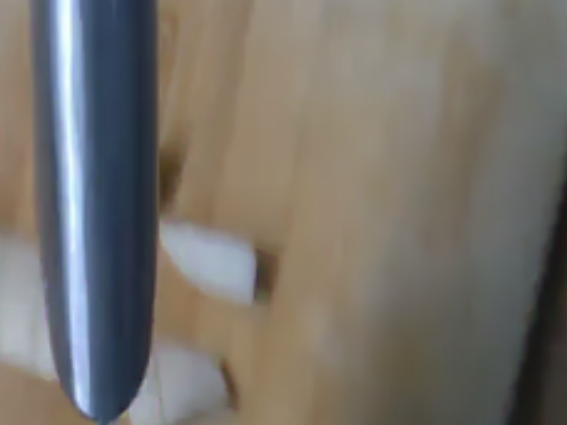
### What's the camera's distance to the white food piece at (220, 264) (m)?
~0.334 m

